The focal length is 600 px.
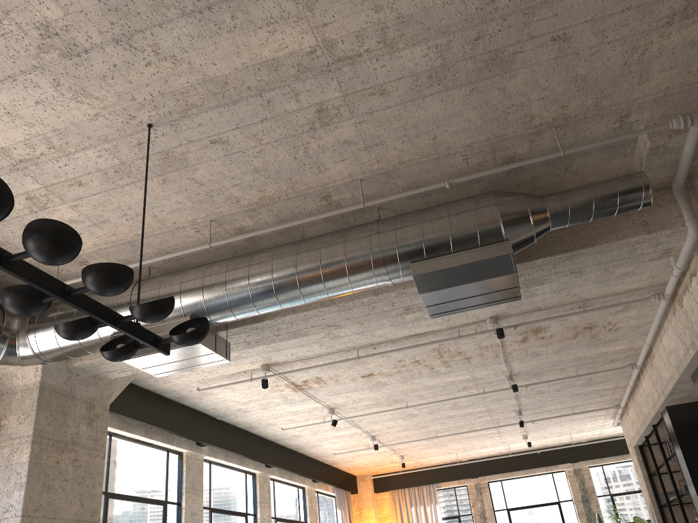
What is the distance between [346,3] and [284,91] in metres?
0.64

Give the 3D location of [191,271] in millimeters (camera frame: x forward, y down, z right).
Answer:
(4467, 73, -1166)

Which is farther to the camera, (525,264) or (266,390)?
(266,390)

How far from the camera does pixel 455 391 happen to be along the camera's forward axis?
869 centimetres

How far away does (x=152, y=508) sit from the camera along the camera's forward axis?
23.4ft

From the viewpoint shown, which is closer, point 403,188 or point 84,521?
point 403,188

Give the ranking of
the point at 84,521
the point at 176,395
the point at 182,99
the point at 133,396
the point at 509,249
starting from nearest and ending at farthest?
the point at 182,99
the point at 509,249
the point at 84,521
the point at 133,396
the point at 176,395

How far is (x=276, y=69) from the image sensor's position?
10.4 feet

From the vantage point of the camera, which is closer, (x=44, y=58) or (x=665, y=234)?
(x=44, y=58)

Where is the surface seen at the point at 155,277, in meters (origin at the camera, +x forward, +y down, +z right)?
(4.60, 0.12, -1.48)

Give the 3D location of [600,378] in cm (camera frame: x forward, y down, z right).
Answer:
(890, 173, 370)

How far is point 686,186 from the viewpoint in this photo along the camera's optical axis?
4308 millimetres

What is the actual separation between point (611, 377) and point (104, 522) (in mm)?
6989

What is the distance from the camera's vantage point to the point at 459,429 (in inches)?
433

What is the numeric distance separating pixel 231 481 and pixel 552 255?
6656 millimetres

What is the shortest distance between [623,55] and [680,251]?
74.0 inches

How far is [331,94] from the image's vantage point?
3379 millimetres

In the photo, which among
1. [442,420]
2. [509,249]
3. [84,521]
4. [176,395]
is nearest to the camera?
[509,249]

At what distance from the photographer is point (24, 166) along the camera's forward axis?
363 cm

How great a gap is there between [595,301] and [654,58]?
327cm

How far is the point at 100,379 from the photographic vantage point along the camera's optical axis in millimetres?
5667

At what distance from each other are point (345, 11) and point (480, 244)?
173 centimetres

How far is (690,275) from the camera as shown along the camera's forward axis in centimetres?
548
